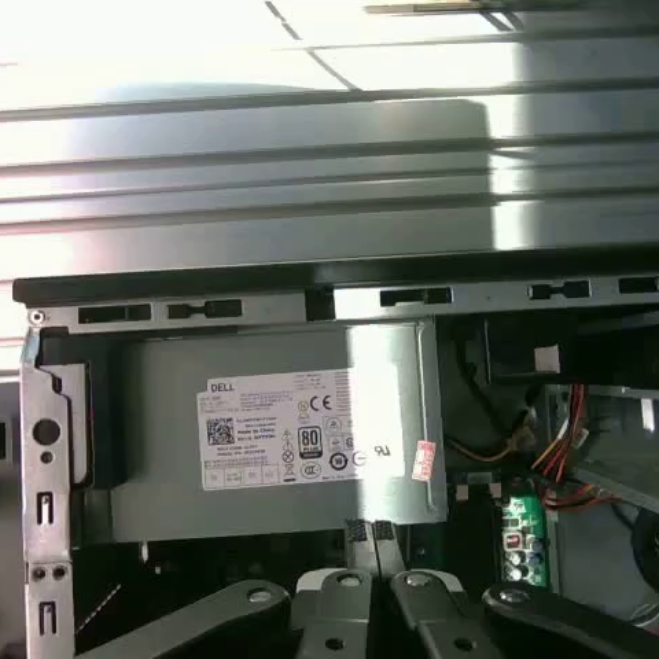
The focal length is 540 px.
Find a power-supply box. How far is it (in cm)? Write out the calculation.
Location: (280, 424)
Edges: (125, 440), (439, 420)
Span in pixels = sqrt((439 - 125)^2 + (440 - 420)^2) = 315 px
Physical span ≈ 12.0 cm
Depth = focal length * physical span / span in pixels = 540 * 12.0 / 315 = 20.6 cm
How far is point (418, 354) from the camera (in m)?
0.212
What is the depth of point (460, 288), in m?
0.204
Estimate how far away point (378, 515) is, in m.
0.208
